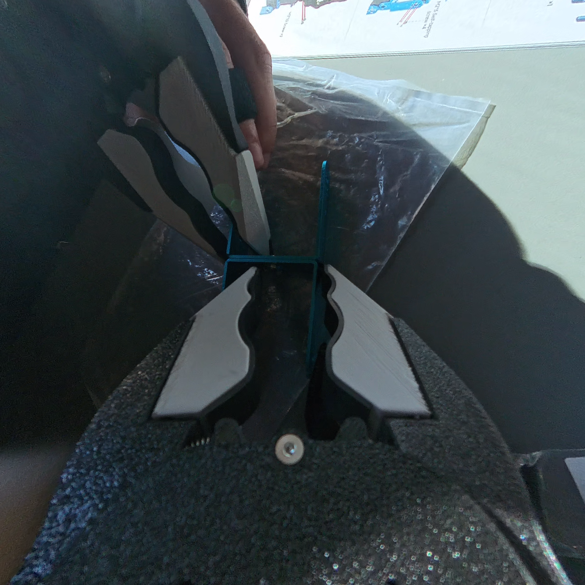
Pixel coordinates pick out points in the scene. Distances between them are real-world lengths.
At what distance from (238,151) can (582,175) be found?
0.17 meters

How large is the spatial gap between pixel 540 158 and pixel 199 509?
0.662ft

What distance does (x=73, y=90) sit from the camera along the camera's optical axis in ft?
0.37

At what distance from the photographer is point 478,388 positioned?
122 millimetres

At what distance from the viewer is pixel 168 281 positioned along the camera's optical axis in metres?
0.20

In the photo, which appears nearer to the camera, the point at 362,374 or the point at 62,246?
the point at 362,374

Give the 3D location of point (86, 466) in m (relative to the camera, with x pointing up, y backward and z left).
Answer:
(-0.037, -0.052, 0.044)

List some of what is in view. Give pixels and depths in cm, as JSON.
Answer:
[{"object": "printed sheet", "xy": [411, 25], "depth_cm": 16.3}, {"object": "bag", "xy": [395, 142], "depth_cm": 15.5}]

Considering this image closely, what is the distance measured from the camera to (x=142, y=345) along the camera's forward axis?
19.6 cm

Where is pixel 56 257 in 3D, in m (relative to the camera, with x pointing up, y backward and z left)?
(0.036, -0.247, 0.237)

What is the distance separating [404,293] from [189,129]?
0.14 meters

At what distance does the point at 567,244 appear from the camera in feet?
0.39

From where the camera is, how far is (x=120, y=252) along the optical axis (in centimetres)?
22.1

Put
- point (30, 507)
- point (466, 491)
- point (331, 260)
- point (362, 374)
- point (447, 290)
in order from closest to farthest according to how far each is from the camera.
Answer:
1. point (466, 491)
2. point (362, 374)
3. point (447, 290)
4. point (331, 260)
5. point (30, 507)

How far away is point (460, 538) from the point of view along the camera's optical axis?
0.132 feet

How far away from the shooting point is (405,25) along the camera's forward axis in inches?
6.49

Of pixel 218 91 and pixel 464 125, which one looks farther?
pixel 464 125

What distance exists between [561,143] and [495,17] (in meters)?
0.09
